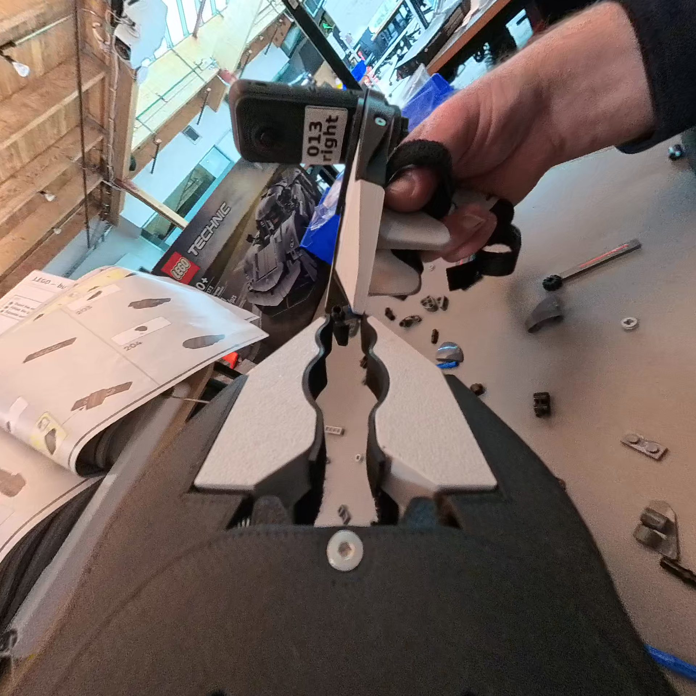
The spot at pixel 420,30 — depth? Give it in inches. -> Depth: 154.0 in.
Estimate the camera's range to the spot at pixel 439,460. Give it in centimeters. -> 6.8 cm from the camera.
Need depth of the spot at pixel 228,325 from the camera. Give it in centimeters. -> It's 34.8 cm away.
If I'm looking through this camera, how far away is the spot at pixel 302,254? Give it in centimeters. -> Somewhere near 59.7 cm.
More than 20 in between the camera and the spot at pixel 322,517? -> No.
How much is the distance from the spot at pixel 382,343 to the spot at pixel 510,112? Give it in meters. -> That's roughly 0.165 m.
